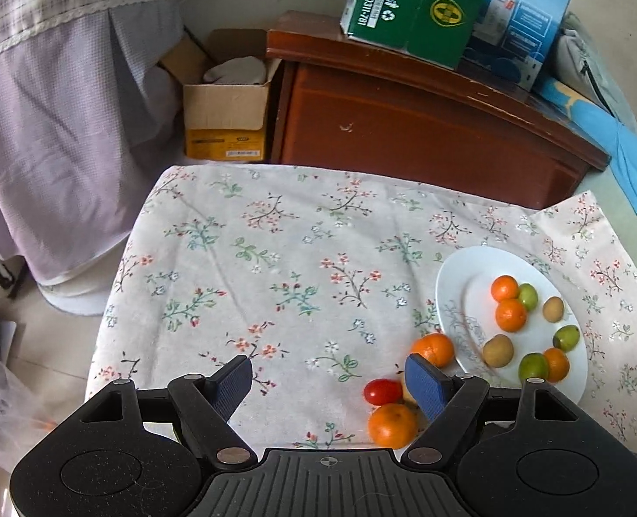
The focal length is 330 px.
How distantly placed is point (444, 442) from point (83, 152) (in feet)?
1.637

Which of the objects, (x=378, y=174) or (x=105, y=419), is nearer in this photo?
(x=105, y=419)

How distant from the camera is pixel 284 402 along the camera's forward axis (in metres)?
0.207

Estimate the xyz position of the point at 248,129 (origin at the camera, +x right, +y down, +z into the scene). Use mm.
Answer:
(-110, -203, 477)

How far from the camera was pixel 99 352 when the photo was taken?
0.198 metres

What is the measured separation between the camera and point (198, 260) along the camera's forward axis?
274 mm

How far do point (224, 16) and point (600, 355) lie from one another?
89.5 centimetres

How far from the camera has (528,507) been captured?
35 millimetres

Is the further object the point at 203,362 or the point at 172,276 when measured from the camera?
the point at 172,276

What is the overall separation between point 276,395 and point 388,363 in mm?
91

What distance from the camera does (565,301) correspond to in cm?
33.6

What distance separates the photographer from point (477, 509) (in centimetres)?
3.8

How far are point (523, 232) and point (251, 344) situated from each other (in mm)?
399

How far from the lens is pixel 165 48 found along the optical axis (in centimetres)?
38.1

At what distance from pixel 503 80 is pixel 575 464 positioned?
1.865ft

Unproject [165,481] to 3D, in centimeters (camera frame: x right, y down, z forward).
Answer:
(-3.0, 4.2, 4.6)

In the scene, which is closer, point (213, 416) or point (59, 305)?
point (213, 416)

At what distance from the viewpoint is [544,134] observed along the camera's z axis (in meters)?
0.318

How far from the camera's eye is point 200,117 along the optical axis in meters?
0.435

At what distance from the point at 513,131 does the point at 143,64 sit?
0.479 meters

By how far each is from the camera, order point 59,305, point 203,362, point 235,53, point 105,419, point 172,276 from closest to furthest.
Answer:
point 105,419
point 203,362
point 172,276
point 59,305
point 235,53

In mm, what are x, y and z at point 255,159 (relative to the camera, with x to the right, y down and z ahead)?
(-104, -165, 520)

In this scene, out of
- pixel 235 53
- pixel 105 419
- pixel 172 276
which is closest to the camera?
pixel 105 419
